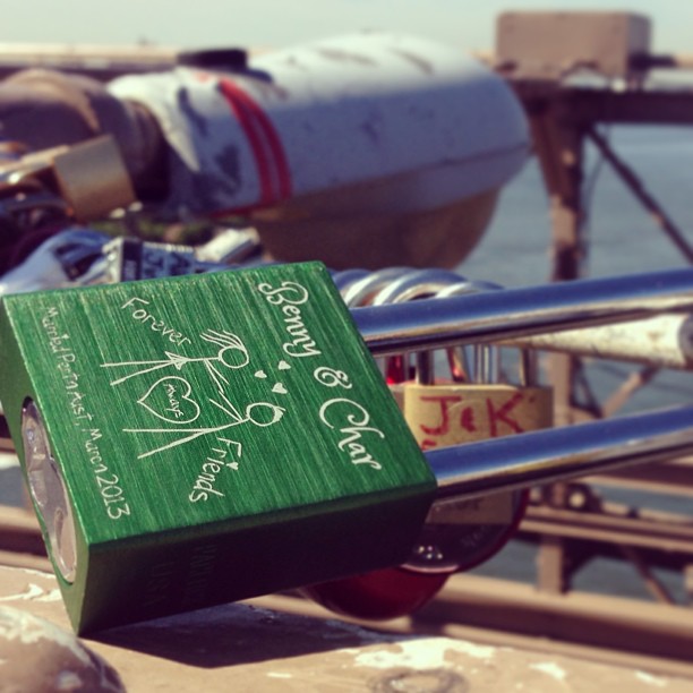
When you look at this picture and think about how far things are from the camera, which would you say is nearer, the point at 407,398 or the point at 58,390? -> The point at 58,390
Compute the depth of the keyhole on padlock in camera coordinates. -> About 0.291 m
Now find how far the keyhole on padlock @ 49,493 is from the point at 407,398. -> About 0.089 m
How far apart are the point at 176,552 and the point at 121,361 in real space, point to point? -> About 0.030 m
